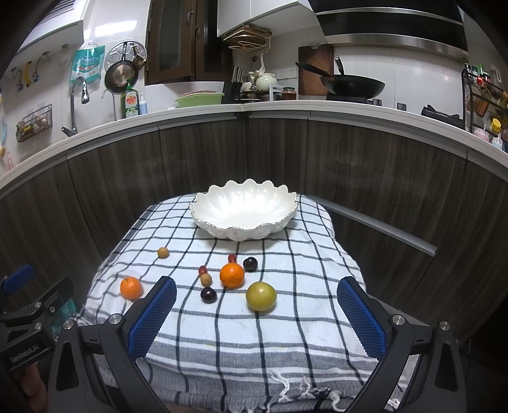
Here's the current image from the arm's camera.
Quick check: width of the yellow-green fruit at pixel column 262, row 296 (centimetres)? Close to 4.6 centimetres.
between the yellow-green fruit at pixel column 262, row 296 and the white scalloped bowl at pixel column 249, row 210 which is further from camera The white scalloped bowl sits farther back.
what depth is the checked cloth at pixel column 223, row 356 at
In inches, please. It's about 8.7 inches away.
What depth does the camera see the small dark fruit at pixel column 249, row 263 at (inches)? Close to 14.5 inches.
